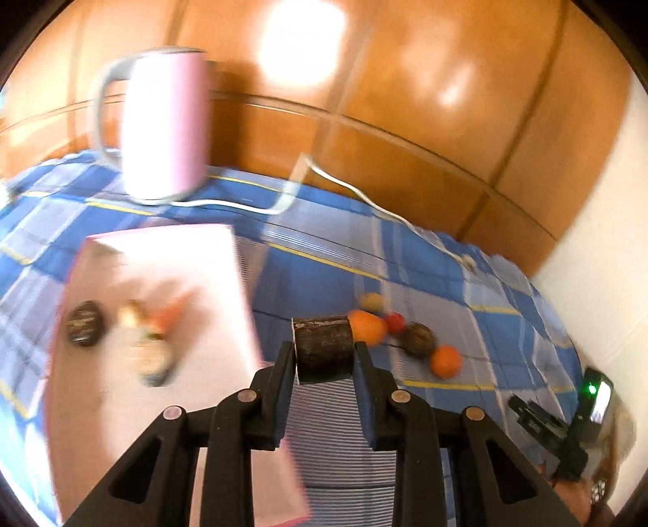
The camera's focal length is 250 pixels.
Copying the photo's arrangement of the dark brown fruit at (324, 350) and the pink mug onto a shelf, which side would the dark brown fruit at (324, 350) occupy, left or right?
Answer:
right
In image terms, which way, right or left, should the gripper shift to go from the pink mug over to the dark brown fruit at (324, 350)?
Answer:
right
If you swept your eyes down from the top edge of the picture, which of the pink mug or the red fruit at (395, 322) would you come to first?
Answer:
the pink mug
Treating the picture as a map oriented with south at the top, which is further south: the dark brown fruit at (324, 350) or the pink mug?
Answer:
the pink mug
